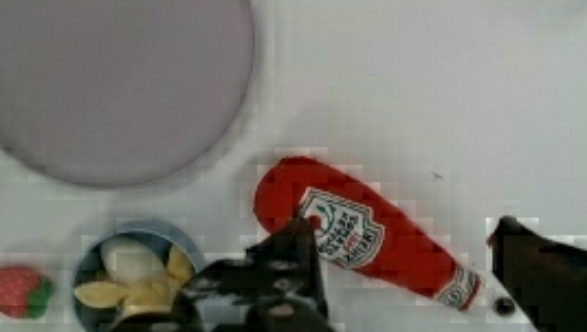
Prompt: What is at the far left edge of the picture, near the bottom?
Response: It looks like a strawberry with a green top.

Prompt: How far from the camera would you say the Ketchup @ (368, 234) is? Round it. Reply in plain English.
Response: The range from the camera to the Ketchup @ (368, 234) is 54 centimetres.

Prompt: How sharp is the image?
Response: Blurry and blocky, low resolution

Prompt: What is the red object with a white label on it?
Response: A ketchup bottle

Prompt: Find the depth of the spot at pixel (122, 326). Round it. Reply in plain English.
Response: The estimated depth of the spot at pixel (122, 326) from the camera is 11 centimetres.

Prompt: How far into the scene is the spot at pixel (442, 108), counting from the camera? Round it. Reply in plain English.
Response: Measured from the camera, the spot at pixel (442, 108) is 56 centimetres away.

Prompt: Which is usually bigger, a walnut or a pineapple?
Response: A pineapple is usually much bigger than a walnut.

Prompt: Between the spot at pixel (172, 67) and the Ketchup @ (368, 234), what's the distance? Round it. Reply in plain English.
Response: Measured point to point, the spot at pixel (172, 67) and the Ketchup @ (368, 234) are 21 centimetres apart.

